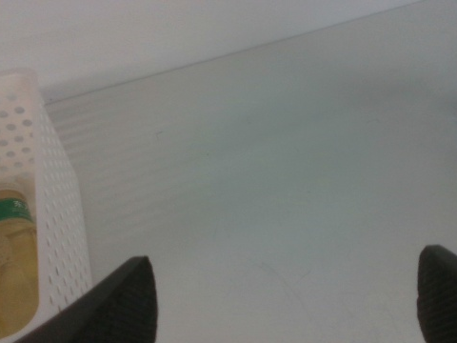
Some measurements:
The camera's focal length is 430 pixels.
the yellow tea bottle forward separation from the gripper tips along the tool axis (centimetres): 21.3
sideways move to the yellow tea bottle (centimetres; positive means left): 23.0
